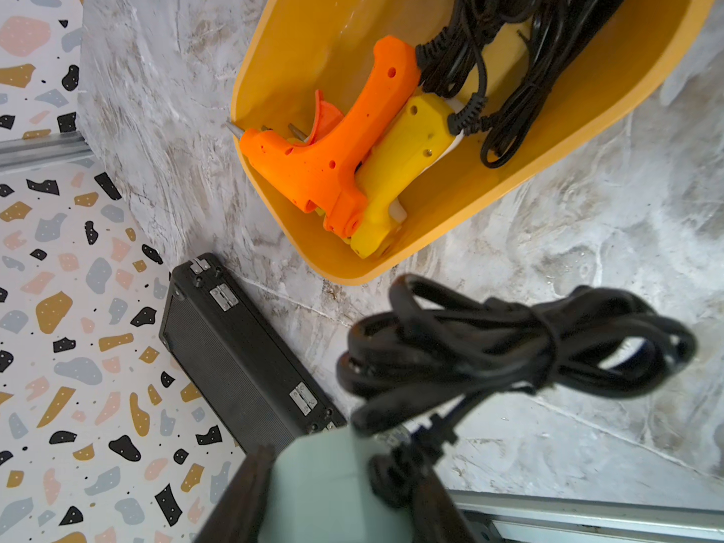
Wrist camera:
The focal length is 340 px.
viewer distance to the point at (358, 347) (millimetres) = 72
farther object (the point at (194, 127) | the point at (417, 263)) = point at (194, 127)
the point at (329, 199) distance to camera (millimetres) = 211
which nearer the point at (10, 70) or the point at (439, 118) = point at (439, 118)
camera-to-point at (649, 414) distance (millimetres) = 238
